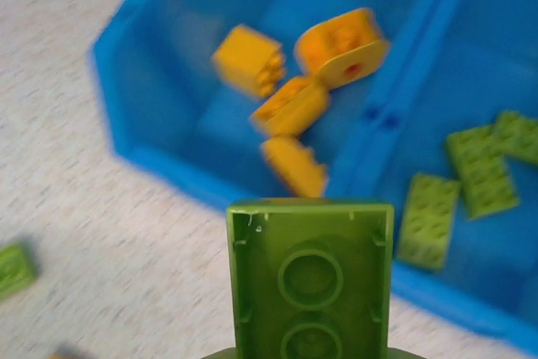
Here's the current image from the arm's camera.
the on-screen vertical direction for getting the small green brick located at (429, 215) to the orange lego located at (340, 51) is up
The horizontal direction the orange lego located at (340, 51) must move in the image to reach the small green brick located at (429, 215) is right.
